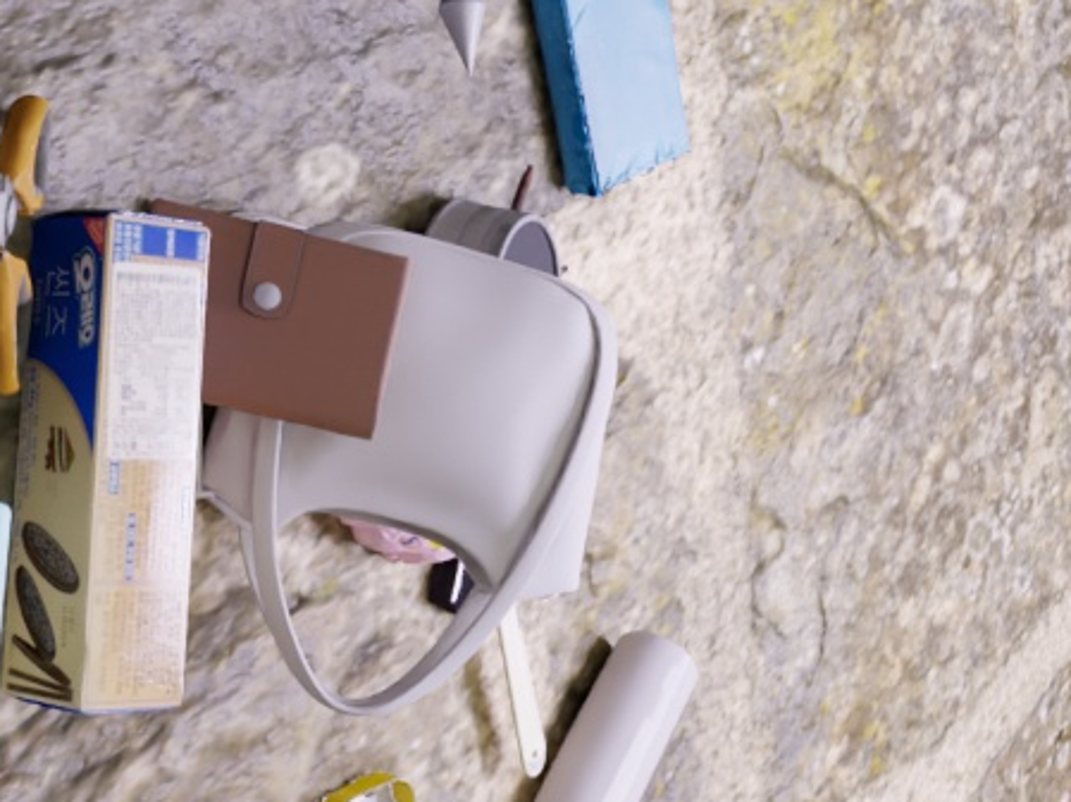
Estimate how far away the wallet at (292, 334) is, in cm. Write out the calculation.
Edge pixels: (142, 207), (406, 262)
True span: about 12.0 cm
Apparent span = sqrt((406 - 142)^2 + (262 - 207)^2) = 270 px
Focal length: about 2190 px
Distance from the camera = focal length * true span / apparent span = 2190 * 12.0 / 270 = 97.3 cm
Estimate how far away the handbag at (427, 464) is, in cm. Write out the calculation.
Edge pixels: (386, 225), (386, 712)
True span: about 22.8 cm
Apparent span = 712 - 225 = 487 px
Distance from the camera = focal length * true span / apparent span = 2190 * 22.8 / 487 = 102.5 cm
